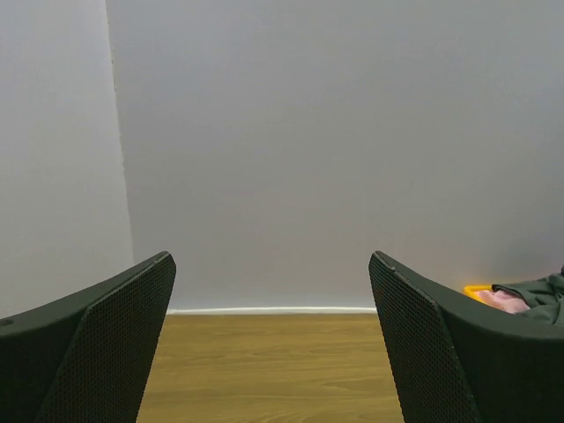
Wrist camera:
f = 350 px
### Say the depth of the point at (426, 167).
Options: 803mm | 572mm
803mm

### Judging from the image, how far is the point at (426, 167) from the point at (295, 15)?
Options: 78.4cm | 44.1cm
44.1cm

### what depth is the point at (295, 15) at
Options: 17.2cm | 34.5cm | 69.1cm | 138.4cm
69.1cm

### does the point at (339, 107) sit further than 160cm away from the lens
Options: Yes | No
No

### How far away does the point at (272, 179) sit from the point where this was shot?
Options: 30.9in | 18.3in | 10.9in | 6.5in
30.9in

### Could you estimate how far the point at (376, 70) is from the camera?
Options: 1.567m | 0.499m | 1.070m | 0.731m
0.731m

